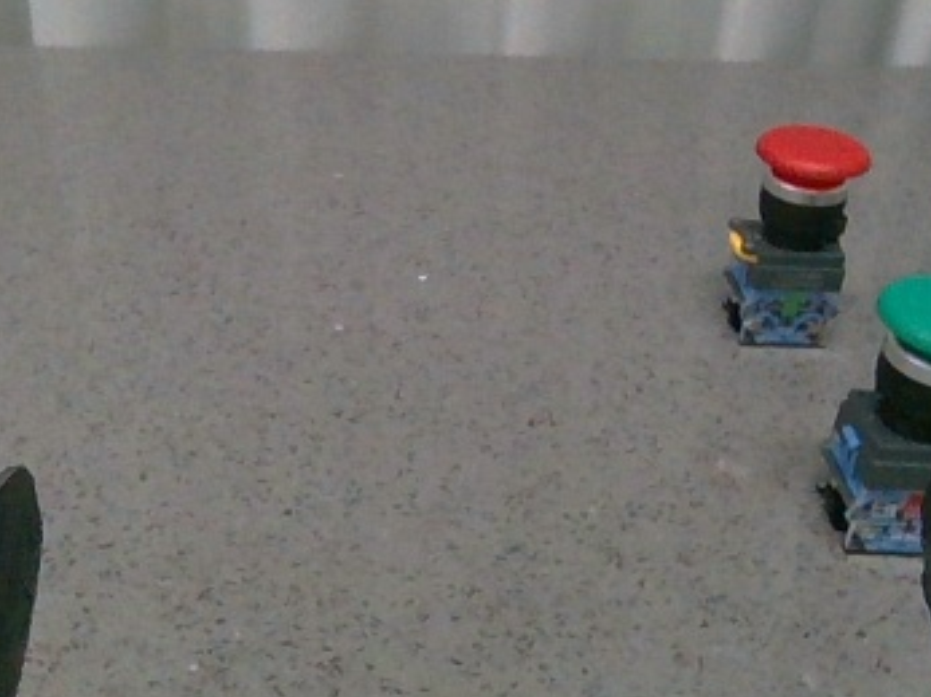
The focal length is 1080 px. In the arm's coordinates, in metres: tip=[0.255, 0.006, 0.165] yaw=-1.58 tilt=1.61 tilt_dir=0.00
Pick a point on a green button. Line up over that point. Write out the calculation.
Green button: at (921, 398)
Spot straight below the gripper: below the image
Error right in the image ≈ 0.141 m
Error up in the image ≈ 0.154 m
Image right, in the arm's axes = (cos(yaw), sin(yaw)) = (cos(-1.58), sin(-1.58)) = (-0.009, -1.000)
Image up, in the arm's axes = (-sin(yaw), cos(yaw)) = (1.000, -0.009)
Move = error right * image right + error up * image up = 0.141 * (-0.009, -1.000) + 0.154 * (1.000, -0.009) = (0.153, -0.142) m
Target = tip + move = (0.255, 0.006) + (0.153, -0.142) = (0.408, -0.136) m
Length of the move = sqrt(0.153^2 + (-0.142)^2) = 0.209 m
Lined up already (within 0.02 m)? 0.209 >= 0.02, so no
